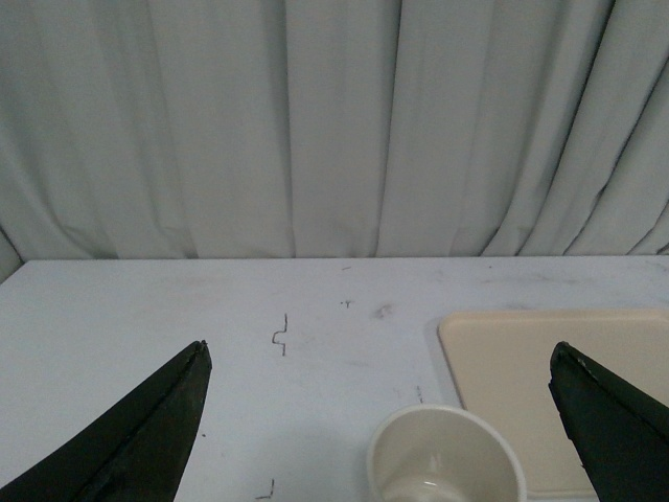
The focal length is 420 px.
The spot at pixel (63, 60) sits 0.431 m from the camera.
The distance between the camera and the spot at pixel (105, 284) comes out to 0.562 m.
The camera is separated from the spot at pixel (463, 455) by 0.301 m.
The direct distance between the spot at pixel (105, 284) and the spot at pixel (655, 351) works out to 0.682 m.
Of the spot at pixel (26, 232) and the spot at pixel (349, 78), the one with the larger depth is the spot at pixel (26, 232).
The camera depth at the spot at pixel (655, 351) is 0.463 m.
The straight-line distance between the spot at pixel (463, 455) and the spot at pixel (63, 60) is 0.530 m.
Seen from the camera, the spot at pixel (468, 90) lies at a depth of 0.460 m.
